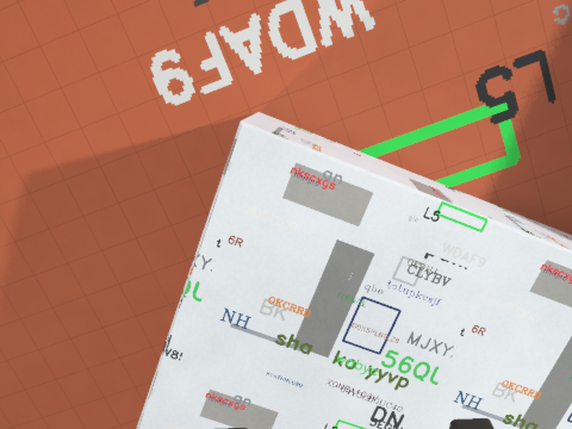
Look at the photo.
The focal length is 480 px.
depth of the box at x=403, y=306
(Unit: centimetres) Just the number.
12.5
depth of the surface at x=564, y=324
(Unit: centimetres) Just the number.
12.3
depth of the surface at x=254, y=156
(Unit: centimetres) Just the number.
11.7
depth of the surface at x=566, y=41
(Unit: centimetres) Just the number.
13.5
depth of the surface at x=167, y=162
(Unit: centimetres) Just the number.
15.5
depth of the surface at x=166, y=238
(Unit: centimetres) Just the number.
16.2
